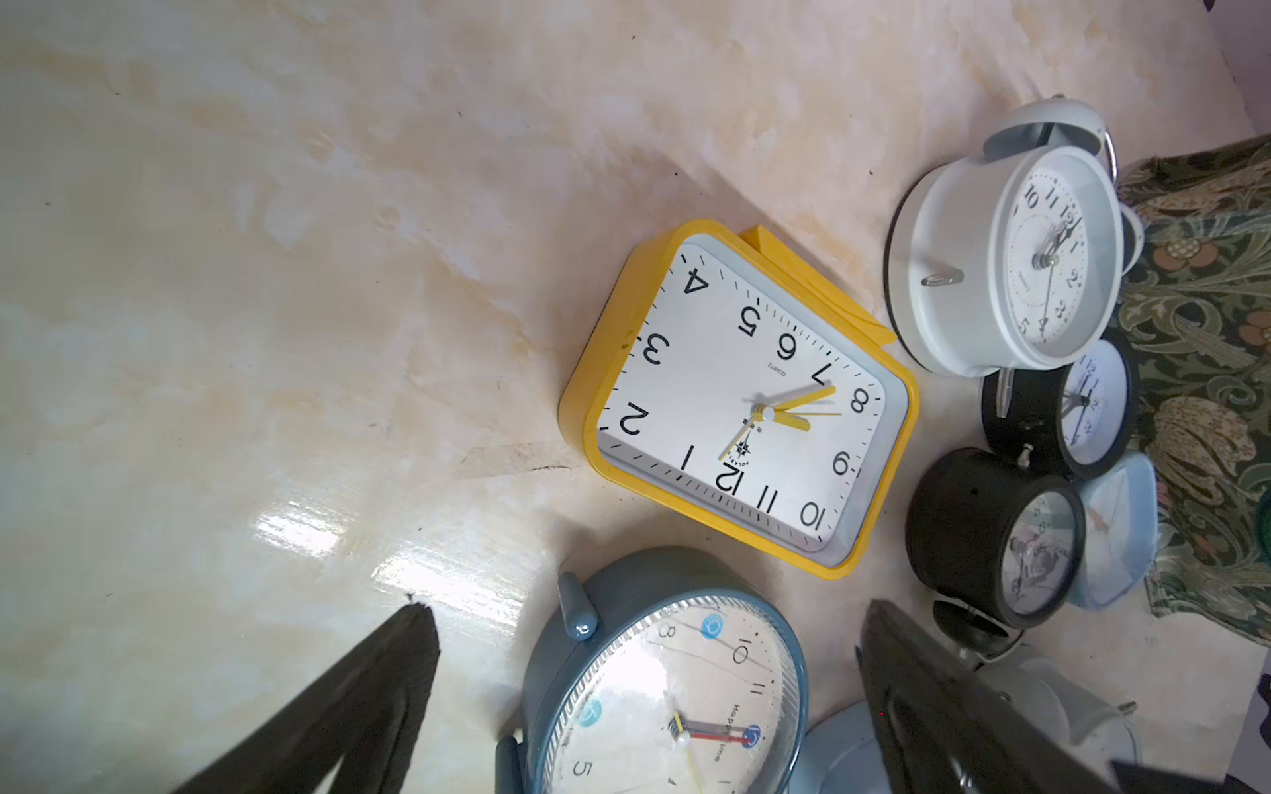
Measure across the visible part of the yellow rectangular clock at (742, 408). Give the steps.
Actual span ≈ 11.7 cm
Endpoints: (692, 517), (809, 266)
Span in the image = √((809 - 692)² + (517 - 266)²) = 277 px
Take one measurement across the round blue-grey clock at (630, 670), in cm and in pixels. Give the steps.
Actual span ≈ 12.3 cm
Endpoints: (527, 670), (805, 670)
Span in the image = 805 - 527 = 278 px
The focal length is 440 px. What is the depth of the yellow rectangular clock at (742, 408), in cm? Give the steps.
Depth = focal length · actual span / span in the image = 440 · 11.7 / 277 = 18.6 cm
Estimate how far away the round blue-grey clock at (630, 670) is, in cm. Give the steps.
Depth = focal length · actual span / span in the image = 440 · 12.3 / 278 = 19.5 cm
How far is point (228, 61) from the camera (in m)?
0.142
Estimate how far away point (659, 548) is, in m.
0.207
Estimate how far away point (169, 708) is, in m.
0.149
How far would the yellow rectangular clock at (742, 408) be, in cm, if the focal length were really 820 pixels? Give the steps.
Depth = focal length · actual span / span in the image = 820 · 11.7 / 277 = 34.6 cm
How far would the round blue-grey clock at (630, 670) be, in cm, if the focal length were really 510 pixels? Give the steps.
Depth = focal length · actual span / span in the image = 510 · 12.3 / 278 = 22.6 cm
